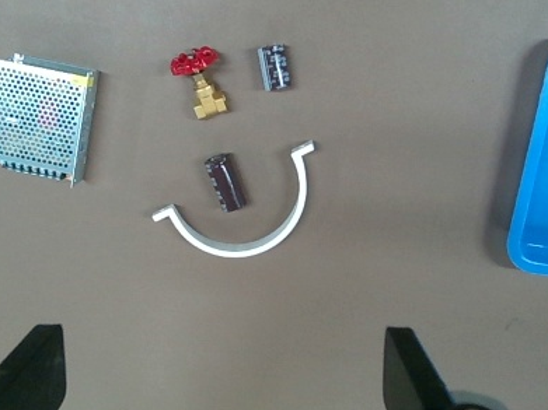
Is the dark cylindrical capacitor at column 220, row 167 leftward or rightward of the gripper?
Answer:
left
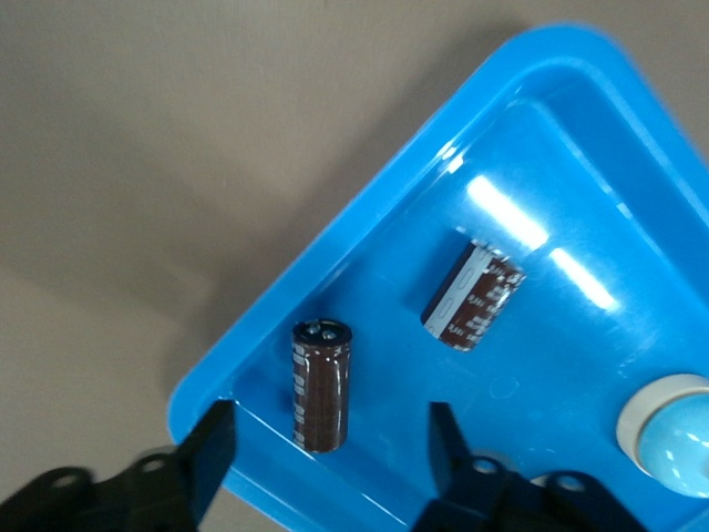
Is the dark brown capacitor at column 481, row 283 leftward or rightward of the gripper?
Answer:
right
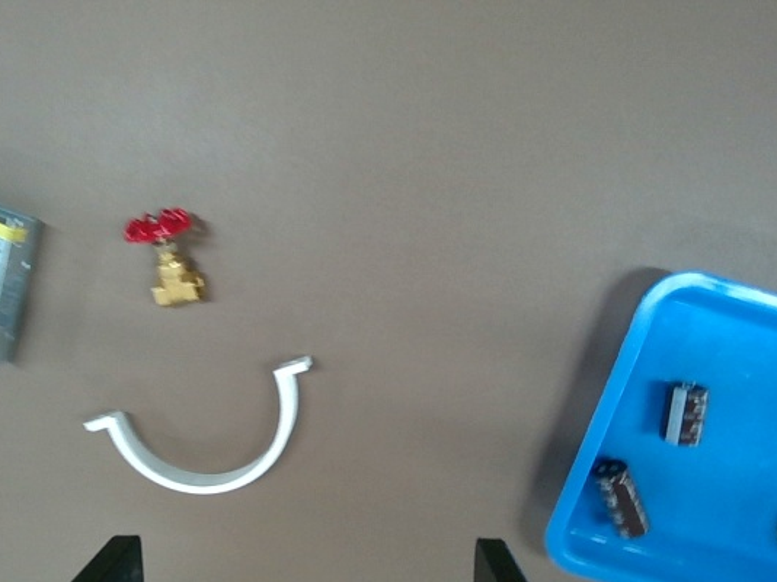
Is the dark cylindrical capacitor at column 611, row 473 leftward or rightward of the gripper?
Answer:
right
